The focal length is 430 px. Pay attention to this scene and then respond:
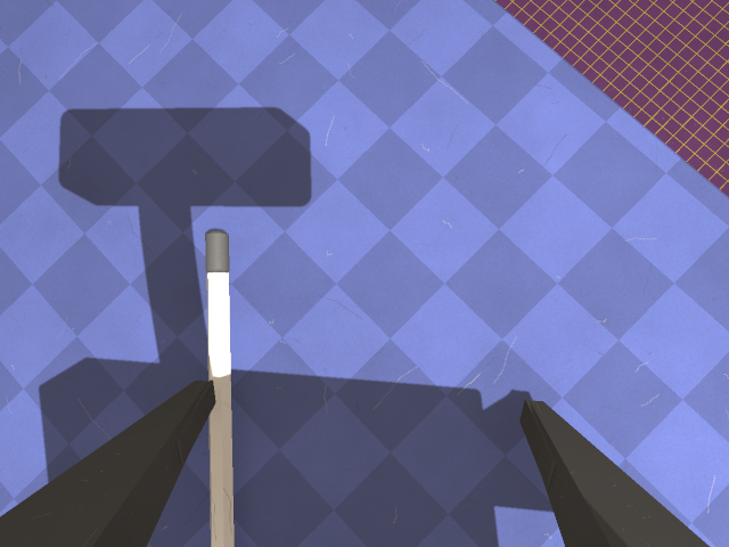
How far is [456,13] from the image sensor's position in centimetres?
15.9

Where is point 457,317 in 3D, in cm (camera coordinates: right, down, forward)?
(3.1, 1.5, 14.7)

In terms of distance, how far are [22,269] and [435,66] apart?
16.9 centimetres

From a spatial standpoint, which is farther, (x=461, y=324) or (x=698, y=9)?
(x=698, y=9)

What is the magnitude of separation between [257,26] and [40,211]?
4.21 inches

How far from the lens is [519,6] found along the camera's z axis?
901 millimetres

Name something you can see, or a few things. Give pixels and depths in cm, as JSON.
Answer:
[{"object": "pencil", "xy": [221, 390], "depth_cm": 14.3}]

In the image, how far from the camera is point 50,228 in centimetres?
16.1

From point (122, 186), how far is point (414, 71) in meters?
0.115

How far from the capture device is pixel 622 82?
86.9 cm

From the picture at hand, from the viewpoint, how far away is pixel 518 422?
0.466ft

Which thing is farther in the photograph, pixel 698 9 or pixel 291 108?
pixel 698 9

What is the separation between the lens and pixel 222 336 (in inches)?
5.73

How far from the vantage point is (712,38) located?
86.5 cm

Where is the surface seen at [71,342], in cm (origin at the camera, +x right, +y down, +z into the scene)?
(-10.5, 2.5, 15.6)

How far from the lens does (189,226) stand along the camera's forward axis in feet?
0.516

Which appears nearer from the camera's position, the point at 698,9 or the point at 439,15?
the point at 439,15

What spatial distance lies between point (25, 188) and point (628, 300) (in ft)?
0.721
